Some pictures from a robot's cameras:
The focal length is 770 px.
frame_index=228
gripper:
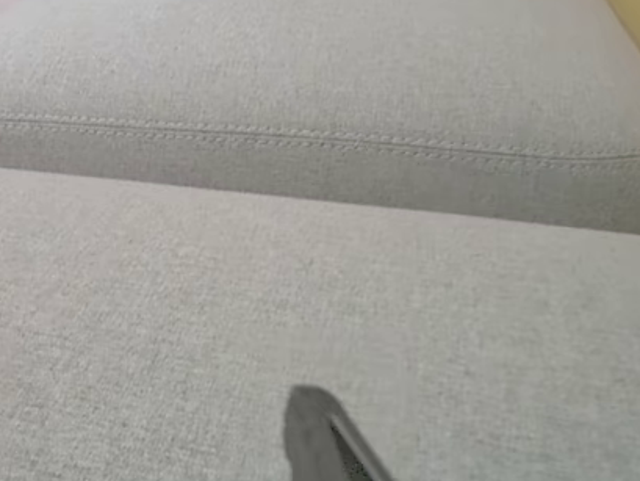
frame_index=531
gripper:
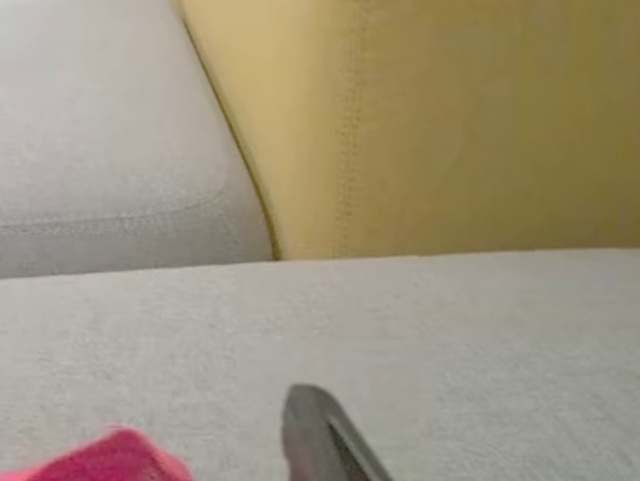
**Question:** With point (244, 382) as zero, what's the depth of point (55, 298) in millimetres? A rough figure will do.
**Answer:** around 67 mm

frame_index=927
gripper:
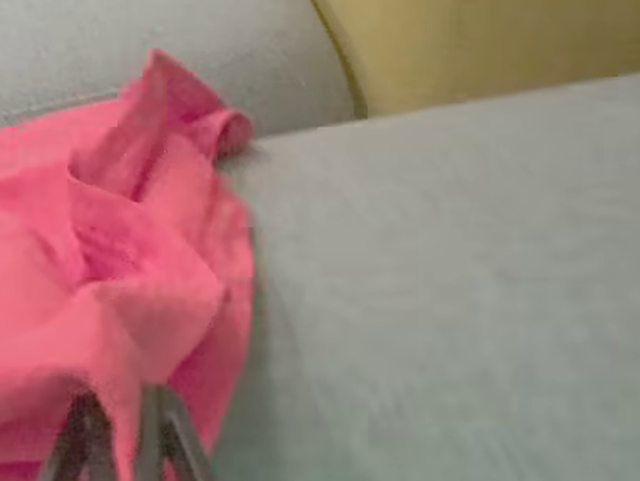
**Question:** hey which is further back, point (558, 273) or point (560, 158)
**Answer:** point (560, 158)

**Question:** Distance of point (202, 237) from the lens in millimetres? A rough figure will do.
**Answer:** around 224 mm

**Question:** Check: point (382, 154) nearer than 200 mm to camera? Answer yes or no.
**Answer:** no

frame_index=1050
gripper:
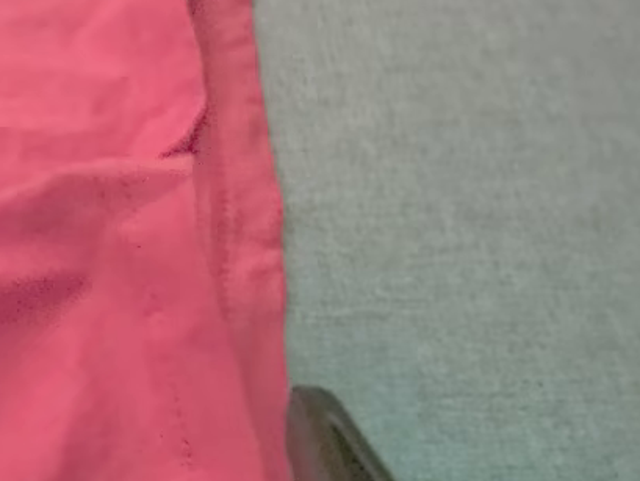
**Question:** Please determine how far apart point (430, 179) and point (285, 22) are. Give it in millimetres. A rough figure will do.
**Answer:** around 64 mm

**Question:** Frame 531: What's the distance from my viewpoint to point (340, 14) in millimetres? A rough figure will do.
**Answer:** around 530 mm

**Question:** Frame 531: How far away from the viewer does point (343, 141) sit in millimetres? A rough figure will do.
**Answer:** around 562 mm

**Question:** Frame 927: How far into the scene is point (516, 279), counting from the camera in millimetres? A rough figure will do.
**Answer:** around 220 mm

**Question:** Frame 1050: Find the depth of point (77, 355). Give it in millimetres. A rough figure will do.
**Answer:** around 126 mm

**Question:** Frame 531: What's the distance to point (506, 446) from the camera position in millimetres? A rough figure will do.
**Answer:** around 295 mm

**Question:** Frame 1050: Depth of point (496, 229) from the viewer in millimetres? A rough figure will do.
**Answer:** around 180 mm

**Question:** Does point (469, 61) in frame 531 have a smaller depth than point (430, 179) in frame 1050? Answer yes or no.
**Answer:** no

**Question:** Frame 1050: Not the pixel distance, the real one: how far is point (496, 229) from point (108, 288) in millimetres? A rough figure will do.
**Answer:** around 88 mm

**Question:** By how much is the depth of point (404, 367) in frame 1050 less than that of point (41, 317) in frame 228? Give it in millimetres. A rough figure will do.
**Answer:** 76 mm

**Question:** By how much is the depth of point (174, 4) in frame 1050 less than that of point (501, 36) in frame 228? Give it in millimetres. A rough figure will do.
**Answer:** 398 mm

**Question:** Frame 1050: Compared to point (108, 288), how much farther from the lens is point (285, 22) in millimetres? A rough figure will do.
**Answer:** around 89 mm

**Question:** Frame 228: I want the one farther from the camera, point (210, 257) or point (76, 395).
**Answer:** point (210, 257)

